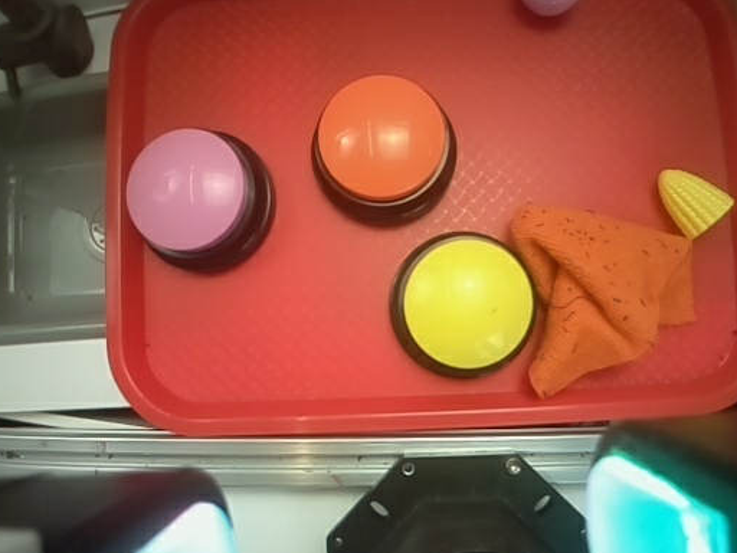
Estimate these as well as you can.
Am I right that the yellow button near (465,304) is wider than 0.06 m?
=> yes
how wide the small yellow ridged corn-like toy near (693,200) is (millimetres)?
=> 29 mm
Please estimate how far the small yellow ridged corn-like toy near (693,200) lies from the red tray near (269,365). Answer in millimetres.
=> 273 mm
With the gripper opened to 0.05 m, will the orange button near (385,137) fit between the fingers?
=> no
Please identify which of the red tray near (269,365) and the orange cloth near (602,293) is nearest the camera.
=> the orange cloth
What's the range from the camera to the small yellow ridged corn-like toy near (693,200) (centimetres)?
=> 27.4 cm
